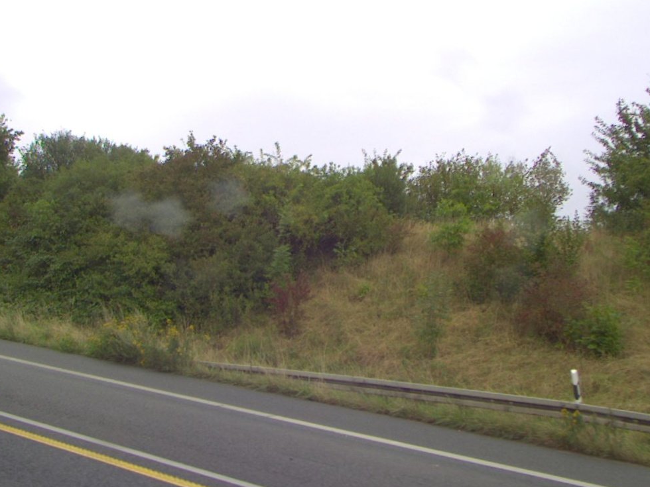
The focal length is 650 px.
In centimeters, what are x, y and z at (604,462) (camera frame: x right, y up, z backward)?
(427, -324, -1009)

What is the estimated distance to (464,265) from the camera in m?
21.6

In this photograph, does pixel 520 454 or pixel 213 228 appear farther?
pixel 213 228

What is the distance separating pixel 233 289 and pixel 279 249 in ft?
6.83

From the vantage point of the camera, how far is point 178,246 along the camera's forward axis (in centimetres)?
2132

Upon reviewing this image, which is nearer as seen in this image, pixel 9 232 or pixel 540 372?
pixel 540 372

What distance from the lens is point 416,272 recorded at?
69.6 ft

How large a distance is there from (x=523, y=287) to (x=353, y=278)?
6.12 m

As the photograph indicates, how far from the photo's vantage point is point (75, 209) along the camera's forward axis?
79.9ft

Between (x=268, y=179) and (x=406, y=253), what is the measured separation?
5.63 m

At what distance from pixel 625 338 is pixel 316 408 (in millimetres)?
9100

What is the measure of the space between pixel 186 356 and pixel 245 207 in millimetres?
9949

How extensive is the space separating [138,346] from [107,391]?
190 inches

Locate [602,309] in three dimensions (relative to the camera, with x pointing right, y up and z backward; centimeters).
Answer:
(670, -157, -1637)

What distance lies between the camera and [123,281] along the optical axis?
2191 cm

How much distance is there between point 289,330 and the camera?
767 inches

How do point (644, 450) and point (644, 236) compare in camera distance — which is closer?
point (644, 450)

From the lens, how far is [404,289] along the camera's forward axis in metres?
19.1

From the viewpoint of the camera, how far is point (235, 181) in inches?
952

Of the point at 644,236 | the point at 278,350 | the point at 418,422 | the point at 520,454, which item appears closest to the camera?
the point at 520,454

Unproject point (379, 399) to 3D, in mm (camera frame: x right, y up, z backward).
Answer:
(1054, -2920, -12587)

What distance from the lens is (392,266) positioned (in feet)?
73.1

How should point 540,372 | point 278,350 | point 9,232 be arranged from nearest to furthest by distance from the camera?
point 540,372
point 278,350
point 9,232
